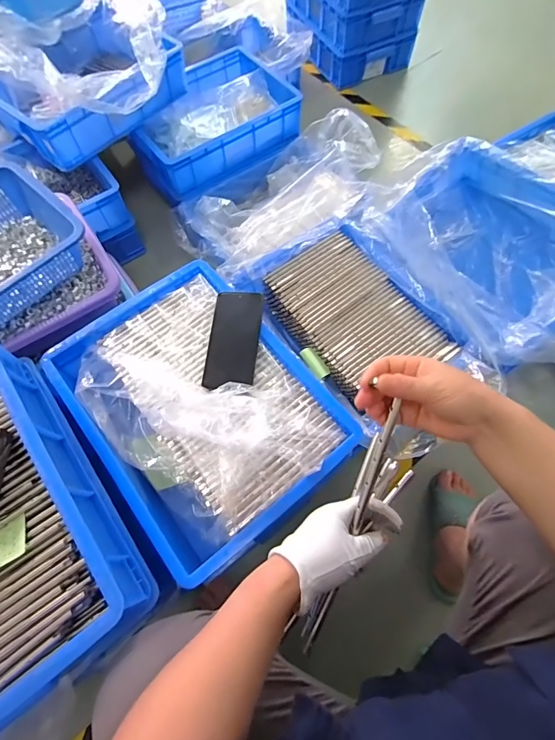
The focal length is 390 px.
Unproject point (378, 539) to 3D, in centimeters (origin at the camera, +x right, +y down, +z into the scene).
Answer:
(9.6, 16.3, 37.0)

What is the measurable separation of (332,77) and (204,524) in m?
1.515

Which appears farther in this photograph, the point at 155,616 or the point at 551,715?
the point at 155,616

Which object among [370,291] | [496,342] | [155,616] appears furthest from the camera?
[370,291]

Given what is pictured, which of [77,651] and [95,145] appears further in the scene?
[95,145]

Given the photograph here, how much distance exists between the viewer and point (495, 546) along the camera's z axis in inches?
16.55

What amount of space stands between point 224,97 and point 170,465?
105.0 centimetres

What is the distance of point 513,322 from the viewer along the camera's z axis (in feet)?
2.247

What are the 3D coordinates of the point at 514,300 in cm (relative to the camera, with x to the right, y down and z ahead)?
(48.4, -14.2, 78.8)

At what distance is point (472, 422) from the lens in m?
0.331

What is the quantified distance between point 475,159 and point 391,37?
2.730ft

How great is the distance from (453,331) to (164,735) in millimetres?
682

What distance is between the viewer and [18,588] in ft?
1.311

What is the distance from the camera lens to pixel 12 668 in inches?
14.69

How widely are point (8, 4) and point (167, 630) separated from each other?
127.0 centimetres

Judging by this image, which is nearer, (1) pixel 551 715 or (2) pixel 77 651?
(1) pixel 551 715

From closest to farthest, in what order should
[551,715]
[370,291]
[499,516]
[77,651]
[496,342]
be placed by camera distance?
1. [551,715]
2. [77,651]
3. [499,516]
4. [496,342]
5. [370,291]

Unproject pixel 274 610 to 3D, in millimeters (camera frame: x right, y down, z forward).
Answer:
(-3, 197, 316)

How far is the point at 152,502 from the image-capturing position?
0.542m

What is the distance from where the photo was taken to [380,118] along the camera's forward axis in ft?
4.095

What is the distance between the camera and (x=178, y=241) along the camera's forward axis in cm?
101.6

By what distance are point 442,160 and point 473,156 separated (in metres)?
0.059

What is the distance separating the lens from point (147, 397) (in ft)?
1.785
